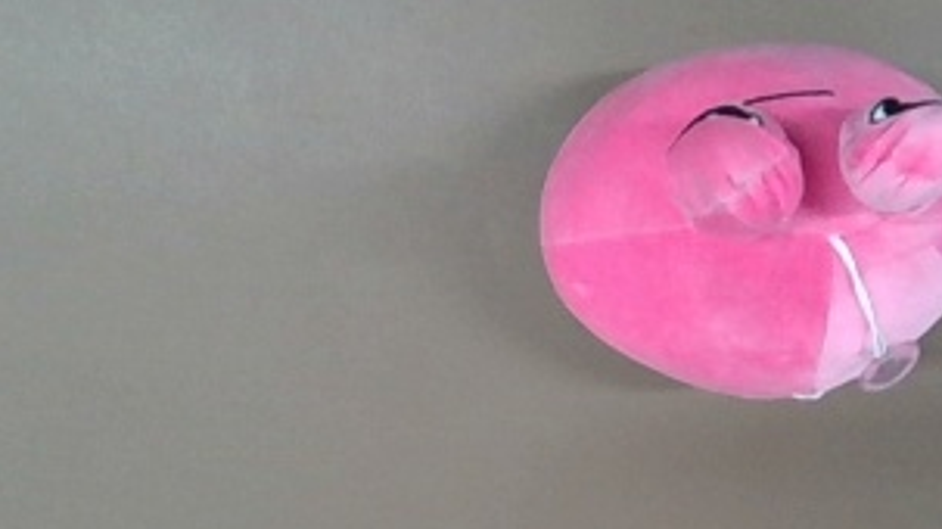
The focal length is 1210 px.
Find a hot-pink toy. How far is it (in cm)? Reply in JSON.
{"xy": [769, 213], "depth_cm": 39.5}
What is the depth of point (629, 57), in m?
0.57
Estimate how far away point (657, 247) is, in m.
0.46
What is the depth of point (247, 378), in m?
0.60
